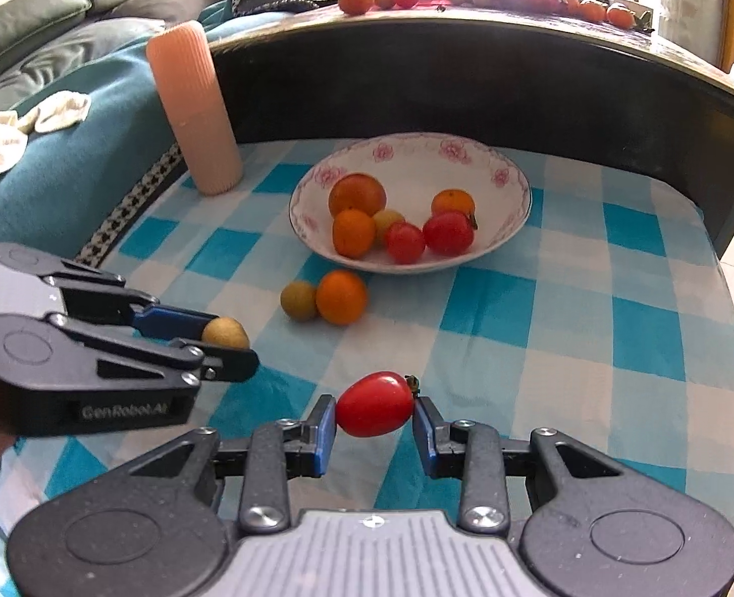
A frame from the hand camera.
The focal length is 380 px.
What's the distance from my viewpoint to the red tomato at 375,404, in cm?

13.3 cm

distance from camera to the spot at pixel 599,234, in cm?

26.0 cm

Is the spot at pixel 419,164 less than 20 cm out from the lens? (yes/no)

no

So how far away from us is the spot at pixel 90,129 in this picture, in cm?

28.2 cm

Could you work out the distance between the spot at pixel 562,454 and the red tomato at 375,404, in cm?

7.2 cm

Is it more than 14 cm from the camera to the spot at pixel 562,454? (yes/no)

no

